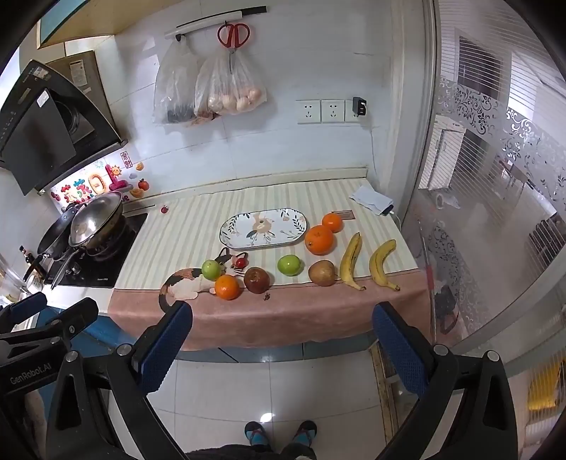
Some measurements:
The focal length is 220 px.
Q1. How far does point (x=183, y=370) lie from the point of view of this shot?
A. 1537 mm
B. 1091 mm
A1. B.

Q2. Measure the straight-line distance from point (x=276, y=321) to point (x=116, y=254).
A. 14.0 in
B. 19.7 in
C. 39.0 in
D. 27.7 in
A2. D.

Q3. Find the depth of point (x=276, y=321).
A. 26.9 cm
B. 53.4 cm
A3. B.

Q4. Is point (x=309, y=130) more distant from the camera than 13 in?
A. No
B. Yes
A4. B.

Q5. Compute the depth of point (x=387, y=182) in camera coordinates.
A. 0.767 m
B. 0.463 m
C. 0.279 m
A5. A.

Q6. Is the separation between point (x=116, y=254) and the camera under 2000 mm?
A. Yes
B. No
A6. A.

